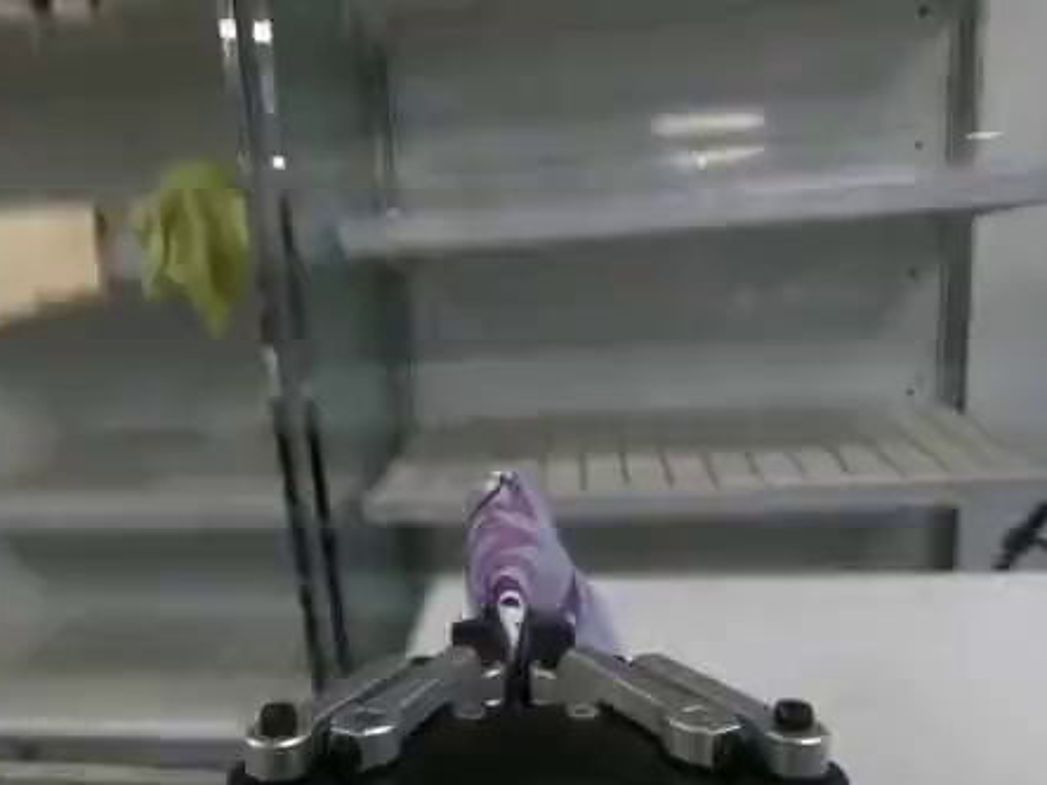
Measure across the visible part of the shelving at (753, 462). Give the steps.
Real span ≈ 86.6 cm
Endpoints: (386, 477), (1015, 453)
Span in the image = √((1015 - 386)² + (477 - 453)²) = 629 px
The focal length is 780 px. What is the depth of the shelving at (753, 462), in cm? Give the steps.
Distance = focal length × real span / span in the image = 780 × 86.6 / 629 = 107.4 cm
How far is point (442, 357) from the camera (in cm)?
138.1
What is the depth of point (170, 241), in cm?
98.9
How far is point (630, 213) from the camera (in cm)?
94.2
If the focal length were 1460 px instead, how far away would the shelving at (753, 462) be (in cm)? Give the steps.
Distance = focal length × real span / span in the image = 1460 × 86.6 / 629 = 201.0 cm
